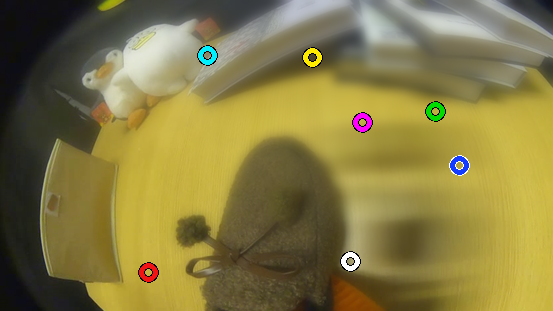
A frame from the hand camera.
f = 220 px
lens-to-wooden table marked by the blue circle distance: 139 mm.
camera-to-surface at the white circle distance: 146 mm.
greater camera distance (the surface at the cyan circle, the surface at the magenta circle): The surface at the cyan circle.
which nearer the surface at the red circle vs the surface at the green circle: The surface at the green circle.
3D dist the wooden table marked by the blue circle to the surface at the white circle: 136 mm.
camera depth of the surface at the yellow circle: 264 mm.
